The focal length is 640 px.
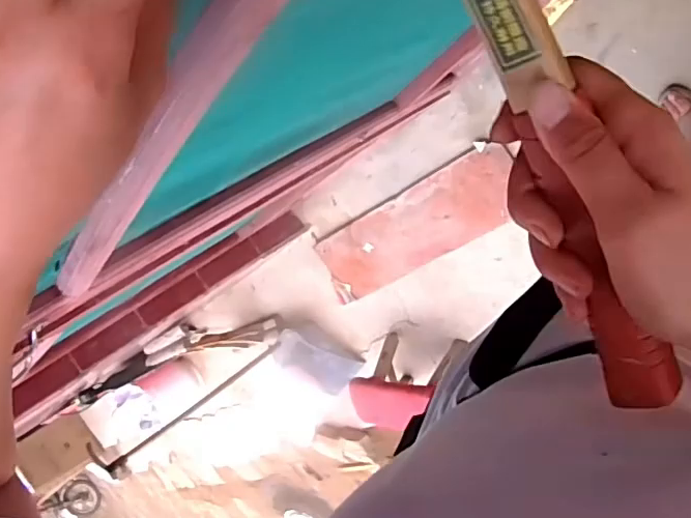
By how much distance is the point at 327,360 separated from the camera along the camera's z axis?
2130mm

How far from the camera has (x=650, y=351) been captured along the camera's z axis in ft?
0.75

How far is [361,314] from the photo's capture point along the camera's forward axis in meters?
1.97

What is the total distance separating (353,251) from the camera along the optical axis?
186.2cm

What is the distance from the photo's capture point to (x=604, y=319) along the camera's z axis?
23.4 centimetres

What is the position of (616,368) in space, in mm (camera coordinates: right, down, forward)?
(110, 45, 239)

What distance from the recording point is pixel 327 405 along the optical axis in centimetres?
214.5

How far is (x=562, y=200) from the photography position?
22.4 cm

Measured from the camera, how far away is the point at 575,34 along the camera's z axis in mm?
1198

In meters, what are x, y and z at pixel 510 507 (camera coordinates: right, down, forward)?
(0.063, 0.094, 0.221)

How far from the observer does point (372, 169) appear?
1690 mm
